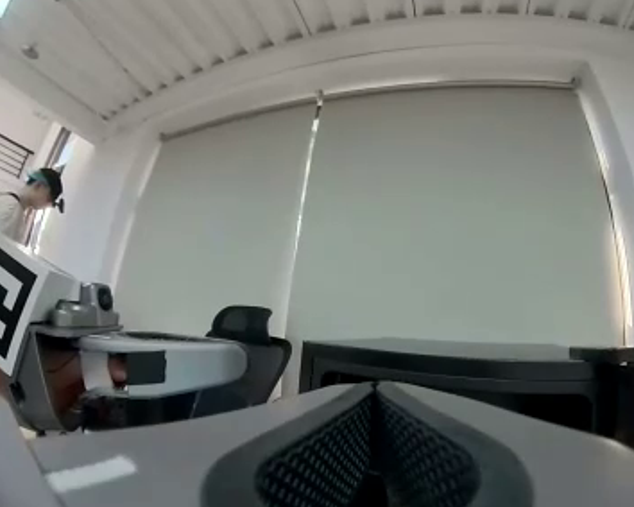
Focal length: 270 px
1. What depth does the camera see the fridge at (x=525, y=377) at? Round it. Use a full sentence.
The camera's distance to the fridge at (x=525, y=377) comes out to 19cm.
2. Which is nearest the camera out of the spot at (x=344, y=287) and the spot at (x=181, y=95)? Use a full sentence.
The nearer to the camera, of the spot at (x=344, y=287) and the spot at (x=181, y=95), is the spot at (x=344, y=287).
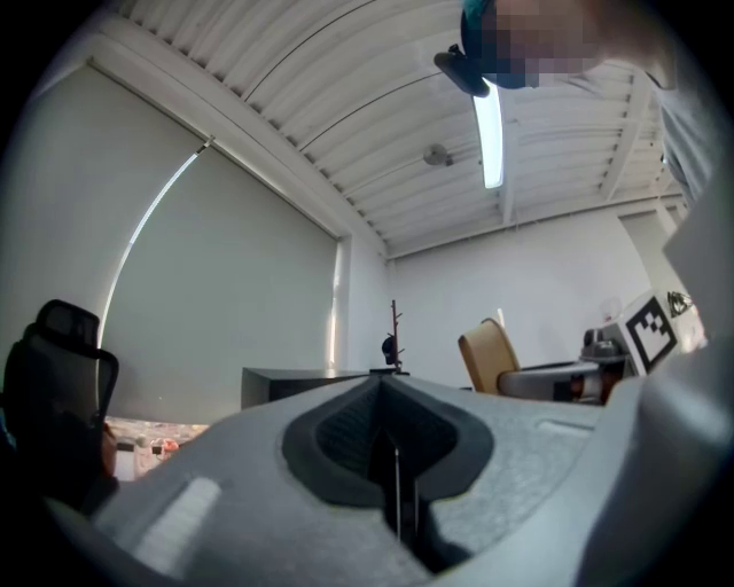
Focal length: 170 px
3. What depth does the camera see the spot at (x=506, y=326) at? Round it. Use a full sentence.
The camera's distance to the spot at (x=506, y=326) comes out to 177cm.
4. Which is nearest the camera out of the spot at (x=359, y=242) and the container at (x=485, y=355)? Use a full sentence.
The nearer to the camera, of the spot at (x=359, y=242) and the container at (x=485, y=355), is the container at (x=485, y=355).
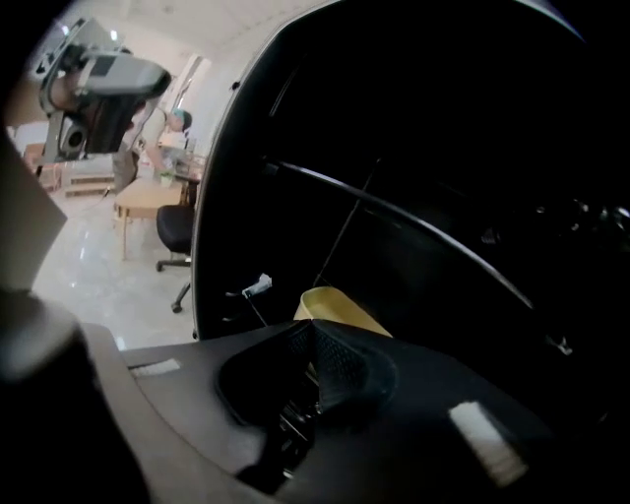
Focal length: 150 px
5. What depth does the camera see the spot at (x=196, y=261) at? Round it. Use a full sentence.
The camera's distance to the spot at (x=196, y=261) comes out to 15cm.
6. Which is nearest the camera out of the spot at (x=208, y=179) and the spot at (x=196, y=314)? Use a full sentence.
The nearer to the camera, of the spot at (x=208, y=179) and the spot at (x=196, y=314), is the spot at (x=208, y=179).
